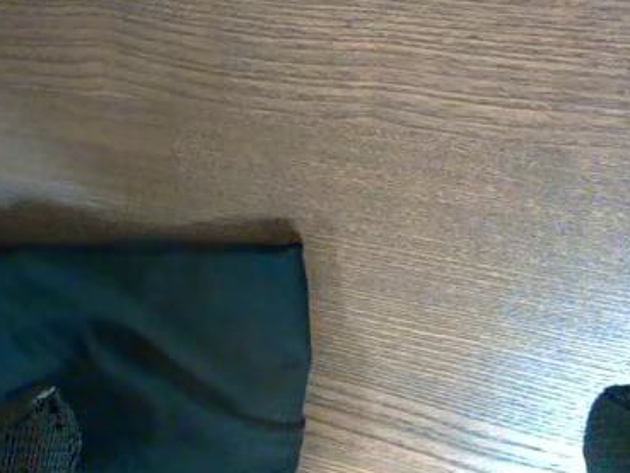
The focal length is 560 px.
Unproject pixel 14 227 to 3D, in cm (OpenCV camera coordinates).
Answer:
(-18.0, -0.5, 33.6)

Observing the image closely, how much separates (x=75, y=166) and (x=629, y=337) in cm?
29.8

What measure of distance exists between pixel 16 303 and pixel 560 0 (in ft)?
1.016

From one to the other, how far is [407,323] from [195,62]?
170 mm

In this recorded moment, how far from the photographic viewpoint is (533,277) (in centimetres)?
25.6

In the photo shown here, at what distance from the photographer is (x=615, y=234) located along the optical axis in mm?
241

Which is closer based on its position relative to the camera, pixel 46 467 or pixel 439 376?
pixel 46 467

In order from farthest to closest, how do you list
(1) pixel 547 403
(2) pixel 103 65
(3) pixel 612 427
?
(2) pixel 103 65, (1) pixel 547 403, (3) pixel 612 427

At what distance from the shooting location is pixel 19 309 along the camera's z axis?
0.306 m

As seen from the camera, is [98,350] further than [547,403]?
Yes

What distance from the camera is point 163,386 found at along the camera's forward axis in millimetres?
289

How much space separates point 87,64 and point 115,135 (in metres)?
0.041

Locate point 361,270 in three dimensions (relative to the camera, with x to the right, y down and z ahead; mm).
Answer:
(23, 17, 279)

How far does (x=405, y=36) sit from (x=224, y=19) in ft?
0.297

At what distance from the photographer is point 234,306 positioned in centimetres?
28.5

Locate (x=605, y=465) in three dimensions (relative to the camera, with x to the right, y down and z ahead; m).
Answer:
(0.048, 0.037, 0.091)

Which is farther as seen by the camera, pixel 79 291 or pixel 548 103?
pixel 79 291

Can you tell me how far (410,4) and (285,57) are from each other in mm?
64

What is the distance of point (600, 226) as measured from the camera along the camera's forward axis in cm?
24.3

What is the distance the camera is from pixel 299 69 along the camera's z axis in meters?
0.266

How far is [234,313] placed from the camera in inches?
11.21

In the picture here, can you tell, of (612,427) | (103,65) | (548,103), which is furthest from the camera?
(103,65)

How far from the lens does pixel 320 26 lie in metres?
0.259
